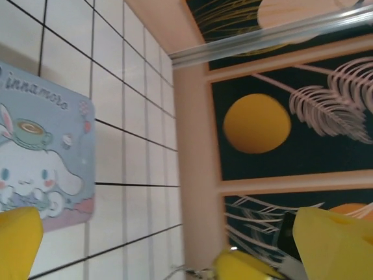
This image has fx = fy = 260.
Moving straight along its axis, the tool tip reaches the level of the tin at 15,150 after 9.2 centimetres.
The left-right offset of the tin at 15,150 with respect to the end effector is 11.2 centimetres to the left.
